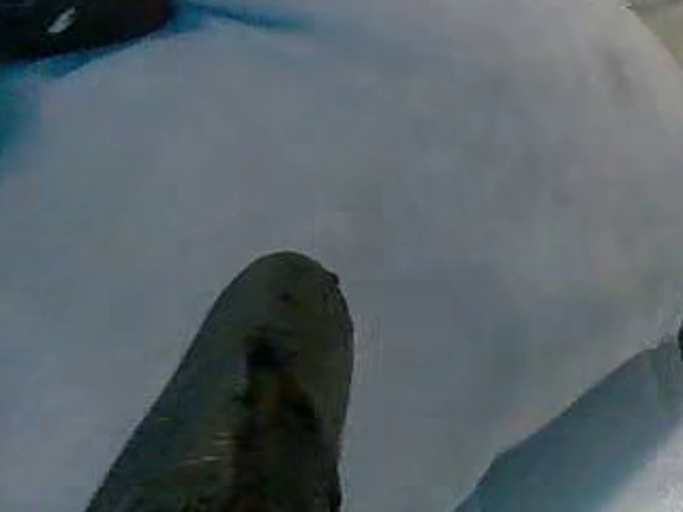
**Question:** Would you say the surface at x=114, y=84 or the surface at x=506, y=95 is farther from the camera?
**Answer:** the surface at x=506, y=95

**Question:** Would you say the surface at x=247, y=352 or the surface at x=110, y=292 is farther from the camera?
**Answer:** the surface at x=110, y=292

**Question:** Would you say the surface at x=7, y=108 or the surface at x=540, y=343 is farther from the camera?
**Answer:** the surface at x=540, y=343

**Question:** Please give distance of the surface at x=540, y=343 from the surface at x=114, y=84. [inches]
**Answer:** 6.8 inches

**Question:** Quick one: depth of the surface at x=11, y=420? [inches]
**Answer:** 9.9 inches

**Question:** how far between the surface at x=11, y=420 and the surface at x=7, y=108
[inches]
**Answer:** 3.6 inches

